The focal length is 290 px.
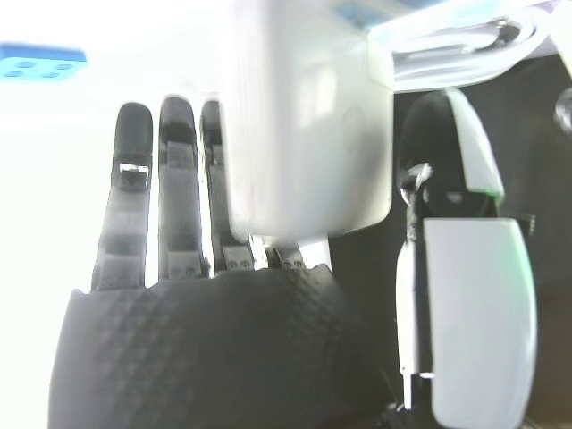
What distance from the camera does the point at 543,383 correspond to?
0.72m
